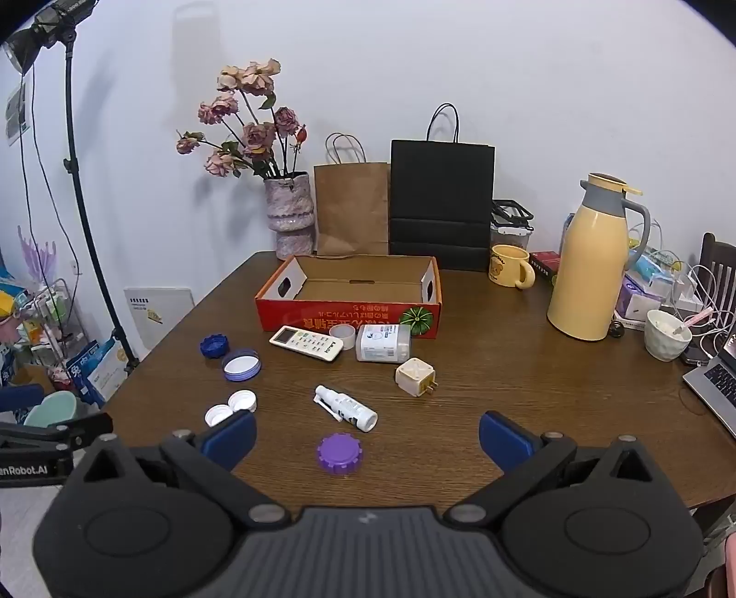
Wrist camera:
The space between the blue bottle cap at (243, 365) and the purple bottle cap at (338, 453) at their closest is 19 cm.
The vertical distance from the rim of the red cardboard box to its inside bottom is 7 cm.
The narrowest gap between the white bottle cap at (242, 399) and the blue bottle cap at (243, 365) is 5 cm.
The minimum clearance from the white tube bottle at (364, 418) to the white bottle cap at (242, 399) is 9 cm.
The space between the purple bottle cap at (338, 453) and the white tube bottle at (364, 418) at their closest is 2 cm.
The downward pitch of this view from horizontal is 28 deg.
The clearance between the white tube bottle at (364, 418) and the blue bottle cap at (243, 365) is 12 cm.
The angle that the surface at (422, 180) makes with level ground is 86 deg.
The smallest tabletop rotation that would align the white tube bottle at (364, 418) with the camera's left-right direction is 38 deg.
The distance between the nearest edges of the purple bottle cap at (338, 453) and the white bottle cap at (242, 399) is 12 cm.
